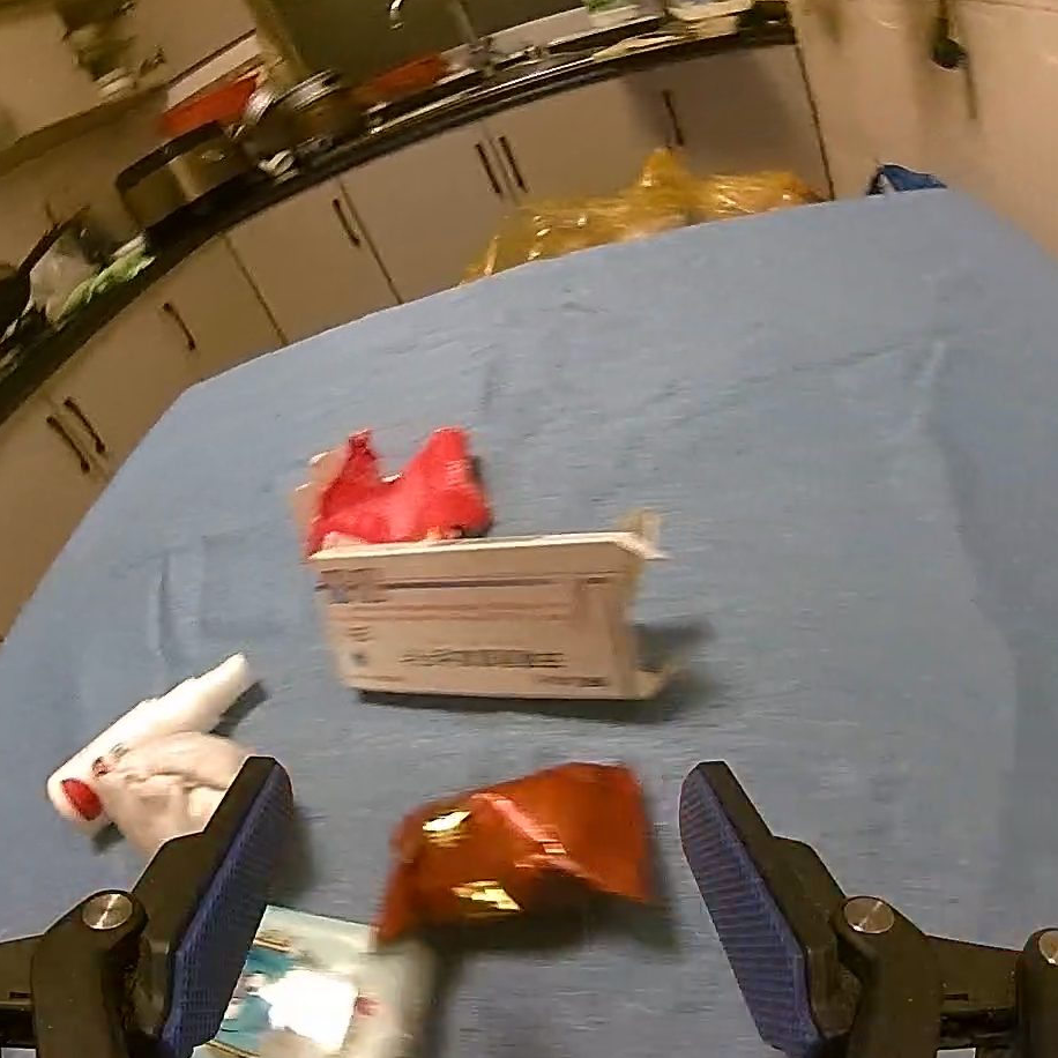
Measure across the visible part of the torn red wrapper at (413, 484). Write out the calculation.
Real span: about 7.4 cm
Edge pixels: (307, 497), (480, 477)
Span in the image = sqrt((480 - 307)^2 + (497 - 477)^2) = 174 px
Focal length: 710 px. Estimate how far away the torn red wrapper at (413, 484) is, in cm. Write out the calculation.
Distance = focal length * real span / span in the image = 710 * 7.4 / 174 = 30.2 cm
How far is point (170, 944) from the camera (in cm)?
7.0
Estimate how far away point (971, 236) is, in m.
0.33
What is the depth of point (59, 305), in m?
1.32
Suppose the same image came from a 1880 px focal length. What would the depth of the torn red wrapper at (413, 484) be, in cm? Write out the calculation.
Distance = focal length * real span / span in the image = 1880 * 7.4 / 174 = 80.0 cm
